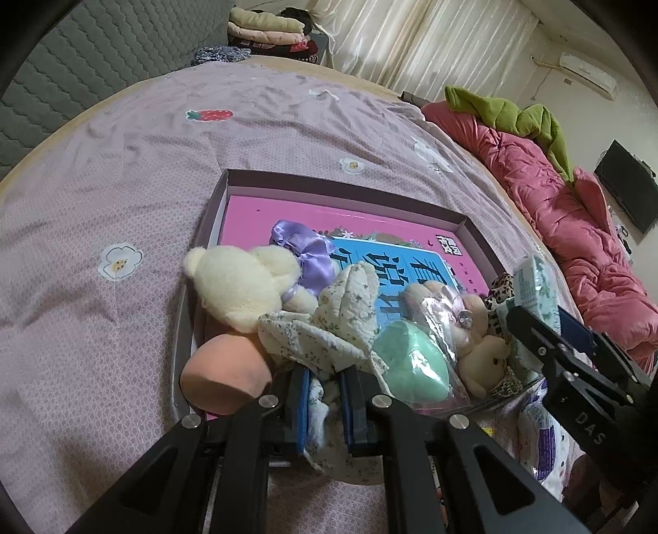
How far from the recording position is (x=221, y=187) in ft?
0.621

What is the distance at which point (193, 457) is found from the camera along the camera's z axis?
0.161 ft

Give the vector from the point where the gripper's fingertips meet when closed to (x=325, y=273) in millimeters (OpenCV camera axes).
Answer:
(0, -43, 32)

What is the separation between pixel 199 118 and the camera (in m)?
0.281

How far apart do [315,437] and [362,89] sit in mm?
1180

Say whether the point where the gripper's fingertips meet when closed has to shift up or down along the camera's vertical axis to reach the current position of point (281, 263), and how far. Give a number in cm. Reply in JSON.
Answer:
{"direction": "up", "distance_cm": 4.8}

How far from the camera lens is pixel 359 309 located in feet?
0.309

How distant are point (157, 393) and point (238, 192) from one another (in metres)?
0.185

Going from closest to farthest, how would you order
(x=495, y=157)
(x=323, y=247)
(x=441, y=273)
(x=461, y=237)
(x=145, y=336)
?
(x=145, y=336)
(x=323, y=247)
(x=441, y=273)
(x=461, y=237)
(x=495, y=157)

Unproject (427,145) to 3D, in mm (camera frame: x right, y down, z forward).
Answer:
(243, -341, 504)

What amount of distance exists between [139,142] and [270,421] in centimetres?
34.4

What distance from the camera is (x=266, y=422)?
6.8 cm

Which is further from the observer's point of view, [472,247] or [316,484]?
[472,247]

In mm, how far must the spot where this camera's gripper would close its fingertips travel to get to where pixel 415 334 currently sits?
50

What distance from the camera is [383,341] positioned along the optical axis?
0.133 m

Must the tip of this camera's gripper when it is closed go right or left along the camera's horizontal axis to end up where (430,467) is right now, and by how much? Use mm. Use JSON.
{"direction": "right", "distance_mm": 26}

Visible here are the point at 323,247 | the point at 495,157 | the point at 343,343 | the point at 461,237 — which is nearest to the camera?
the point at 343,343

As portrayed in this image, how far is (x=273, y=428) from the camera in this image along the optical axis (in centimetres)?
6.7

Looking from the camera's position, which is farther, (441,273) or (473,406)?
(441,273)

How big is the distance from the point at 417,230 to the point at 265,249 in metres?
0.199

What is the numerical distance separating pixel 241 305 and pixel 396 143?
1.506ft

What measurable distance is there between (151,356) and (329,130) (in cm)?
40.3

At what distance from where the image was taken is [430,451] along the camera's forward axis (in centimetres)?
6.1

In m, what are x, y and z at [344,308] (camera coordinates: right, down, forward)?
(0.007, 0.008, 0.094)

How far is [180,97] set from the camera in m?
0.311

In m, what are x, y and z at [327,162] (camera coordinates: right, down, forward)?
(0.002, -0.160, 0.297)
